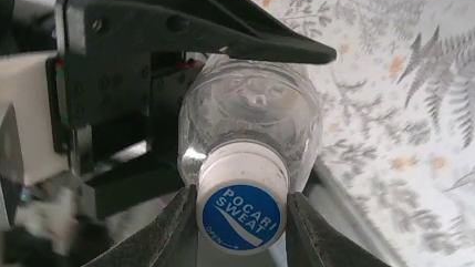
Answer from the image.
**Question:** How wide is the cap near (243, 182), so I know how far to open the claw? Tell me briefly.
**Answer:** Probably around 27mm.

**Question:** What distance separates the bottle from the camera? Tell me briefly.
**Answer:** About 174mm from the camera.

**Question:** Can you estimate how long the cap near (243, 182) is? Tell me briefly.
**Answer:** 39mm.

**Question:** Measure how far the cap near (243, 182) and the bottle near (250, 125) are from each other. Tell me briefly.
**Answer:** The distance is about 45mm.

